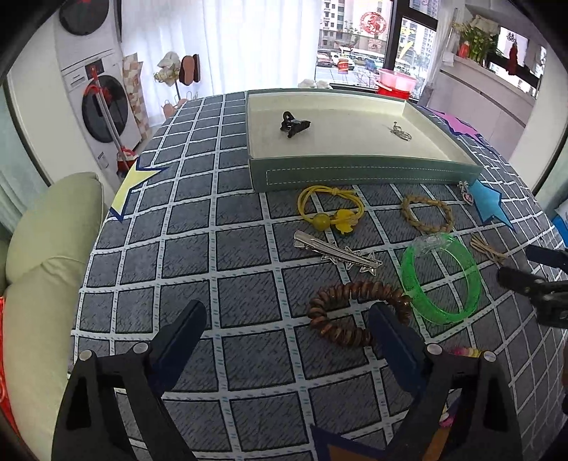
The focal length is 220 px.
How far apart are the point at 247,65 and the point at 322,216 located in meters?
1.80

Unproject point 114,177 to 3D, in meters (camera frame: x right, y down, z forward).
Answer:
(-0.917, -0.348, 0.869)

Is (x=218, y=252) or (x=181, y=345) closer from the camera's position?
(x=181, y=345)

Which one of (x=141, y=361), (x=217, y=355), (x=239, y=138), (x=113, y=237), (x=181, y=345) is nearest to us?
(x=141, y=361)

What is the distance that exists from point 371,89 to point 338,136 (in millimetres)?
2020

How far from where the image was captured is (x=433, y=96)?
142.2 cm

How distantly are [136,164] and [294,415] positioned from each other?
1.007 ft

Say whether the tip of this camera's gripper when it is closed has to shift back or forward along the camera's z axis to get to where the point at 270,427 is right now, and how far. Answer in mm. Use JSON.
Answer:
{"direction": "back", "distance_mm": 44}

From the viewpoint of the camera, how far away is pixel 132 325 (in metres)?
0.12

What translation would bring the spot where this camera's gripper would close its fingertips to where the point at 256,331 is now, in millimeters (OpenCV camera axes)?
(-17, 18, -10)

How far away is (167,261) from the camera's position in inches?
5.78

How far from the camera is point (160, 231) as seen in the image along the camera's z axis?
163 mm

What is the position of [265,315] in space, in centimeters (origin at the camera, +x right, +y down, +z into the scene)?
(-1.2, 4.4, 12.6)

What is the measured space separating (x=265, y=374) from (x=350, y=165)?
16.8cm

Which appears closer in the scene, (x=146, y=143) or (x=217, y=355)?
(x=217, y=355)

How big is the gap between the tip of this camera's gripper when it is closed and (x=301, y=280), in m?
0.02

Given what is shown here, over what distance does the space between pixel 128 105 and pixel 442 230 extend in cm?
190.4

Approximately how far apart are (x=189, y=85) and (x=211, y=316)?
6.317 feet

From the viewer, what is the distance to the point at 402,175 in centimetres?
19.0

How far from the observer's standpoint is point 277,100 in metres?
0.29

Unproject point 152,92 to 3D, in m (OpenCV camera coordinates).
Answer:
(-1.123, -1.258, 1.258)

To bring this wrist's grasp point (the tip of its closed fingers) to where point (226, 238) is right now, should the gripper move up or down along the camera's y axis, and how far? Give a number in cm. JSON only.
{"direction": "up", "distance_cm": 3.8}

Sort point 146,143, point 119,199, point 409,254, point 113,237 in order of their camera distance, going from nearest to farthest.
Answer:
point 409,254 → point 113,237 → point 119,199 → point 146,143

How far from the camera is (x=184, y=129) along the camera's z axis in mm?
272

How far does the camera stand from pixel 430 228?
0.530 feet

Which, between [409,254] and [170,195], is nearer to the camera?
[409,254]

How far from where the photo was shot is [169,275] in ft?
0.46
